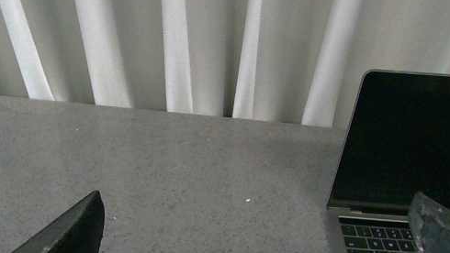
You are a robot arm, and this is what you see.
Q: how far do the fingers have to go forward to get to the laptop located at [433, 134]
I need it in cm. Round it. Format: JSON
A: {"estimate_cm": 28}
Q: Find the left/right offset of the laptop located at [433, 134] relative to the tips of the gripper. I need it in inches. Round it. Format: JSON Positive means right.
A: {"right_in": 9}
